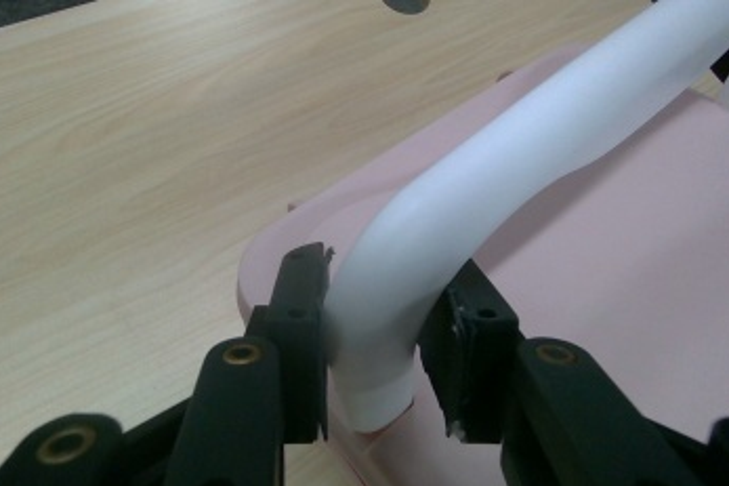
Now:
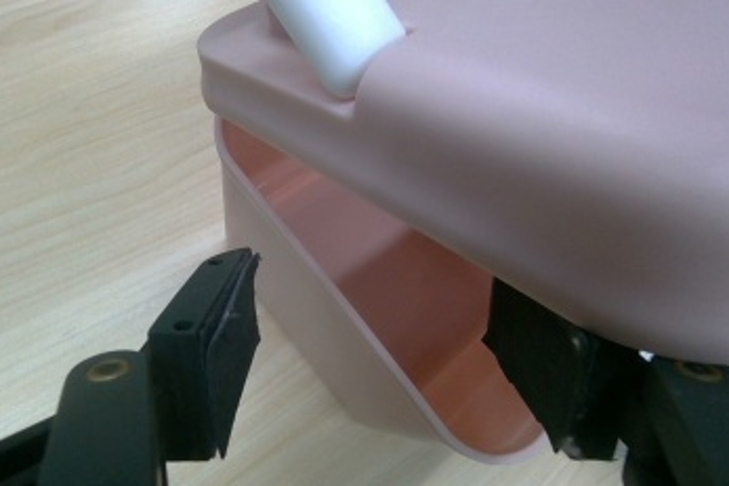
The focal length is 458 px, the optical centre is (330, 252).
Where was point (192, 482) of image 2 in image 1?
out of view
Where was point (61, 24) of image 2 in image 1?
[111, 128]
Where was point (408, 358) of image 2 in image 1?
hidden
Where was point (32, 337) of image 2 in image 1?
hidden
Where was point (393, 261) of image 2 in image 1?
hidden
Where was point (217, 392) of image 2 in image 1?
on the gripper
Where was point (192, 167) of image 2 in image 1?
[223, 262]
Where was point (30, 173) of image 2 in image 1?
[83, 272]
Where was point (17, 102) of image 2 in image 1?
[73, 204]
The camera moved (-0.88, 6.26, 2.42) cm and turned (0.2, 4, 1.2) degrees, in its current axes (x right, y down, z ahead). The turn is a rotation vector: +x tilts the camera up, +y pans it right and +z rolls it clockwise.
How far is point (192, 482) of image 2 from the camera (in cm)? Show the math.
Match in image 1: out of view, so can't triangulate
Estimated depth: about 23.1 cm
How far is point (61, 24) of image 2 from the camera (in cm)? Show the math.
Match in image 1: (111, 128)
Lens distortion: small
Without the rotation = (111, 128) rotated by (-0.2, -4, -1.2) degrees = (68, 130)
Shift in y = 130 - 24 = 106 px
Pixels from centre = 130 - 252 = -122 px
Depth = (focal length * move down - pixels from centre * move ahead) / shift = (458 * 6.26 - (-122) * 2.42) / 106 = (2867.08 - (-295.24)) / 106 = 3162.32 / 106 = 29.8 cm
